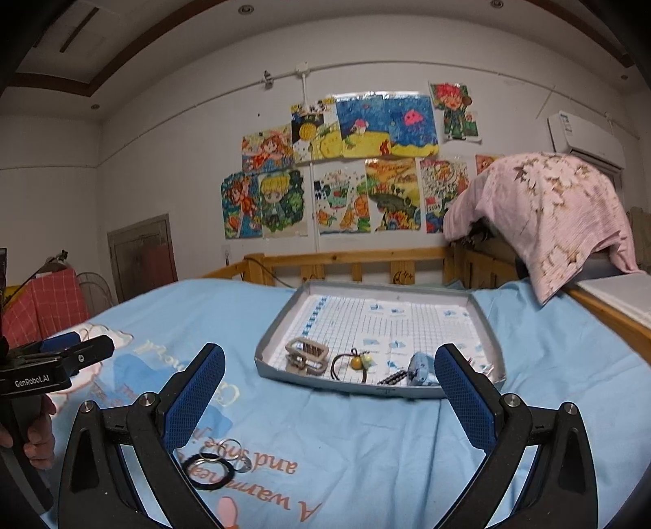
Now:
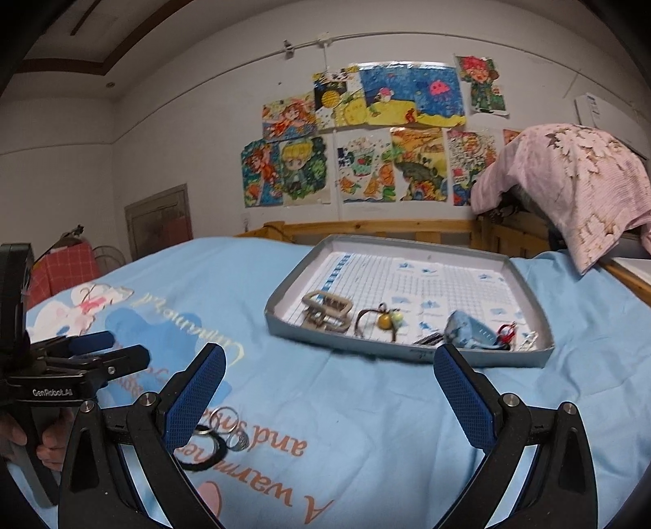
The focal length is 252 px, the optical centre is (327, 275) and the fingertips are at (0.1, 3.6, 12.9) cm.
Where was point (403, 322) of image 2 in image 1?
[372, 362]
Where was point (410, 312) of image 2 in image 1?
[379, 352]
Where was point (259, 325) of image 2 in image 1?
[250, 369]
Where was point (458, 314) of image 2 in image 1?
[418, 355]
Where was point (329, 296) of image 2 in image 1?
[308, 342]
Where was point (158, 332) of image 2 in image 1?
[163, 377]
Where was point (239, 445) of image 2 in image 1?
[244, 468]
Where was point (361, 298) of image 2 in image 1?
[336, 341]
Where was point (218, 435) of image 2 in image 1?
[226, 461]
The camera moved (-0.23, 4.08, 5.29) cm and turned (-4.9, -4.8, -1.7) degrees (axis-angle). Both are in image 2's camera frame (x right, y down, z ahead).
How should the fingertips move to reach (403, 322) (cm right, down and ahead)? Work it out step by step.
Match in image 1: (372, 362)
Lens distortion: too large to triangulate
Depth by eye ≈ 30.1 cm
Right of the camera ≈ 9.4 cm
Down from the camera ≈ 5.9 cm
Offset = (right, down, depth) − fingertips = (9.4, 5.9, 30.1) − (0.1, 3.6, 12.9) = (9.3, 2.3, 17.2) cm
Is that point where the fingertips would close? no
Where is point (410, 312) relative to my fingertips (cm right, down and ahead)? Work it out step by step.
Match in image 1: (379, 352)
Lens distortion: too large to triangulate
Depth by eye ≈ 31.6 cm
Right of the camera ≈ 10.9 cm
Down from the camera ≈ 4.9 cm
Offset = (right, down, depth) − fingertips = (10.9, 4.9, 31.6) − (0.1, 3.6, 12.9) = (10.8, 1.3, 18.7) cm
Is that point where the fingertips would close? no
